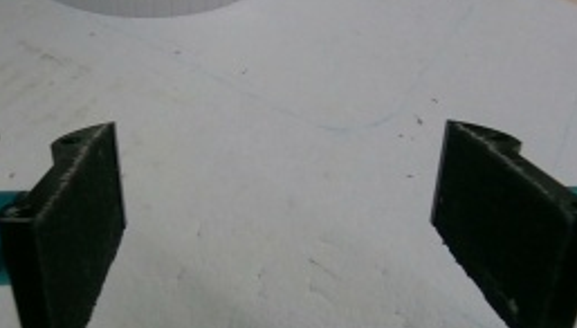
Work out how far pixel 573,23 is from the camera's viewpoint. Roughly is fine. 307 millimeters
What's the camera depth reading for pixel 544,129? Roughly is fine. 239 millimeters
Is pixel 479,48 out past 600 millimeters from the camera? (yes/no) no
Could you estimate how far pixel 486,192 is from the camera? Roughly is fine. 98 millimeters
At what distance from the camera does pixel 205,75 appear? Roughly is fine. 242 millimeters
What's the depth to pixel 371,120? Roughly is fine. 231 millimeters
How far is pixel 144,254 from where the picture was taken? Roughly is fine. 170 millimeters
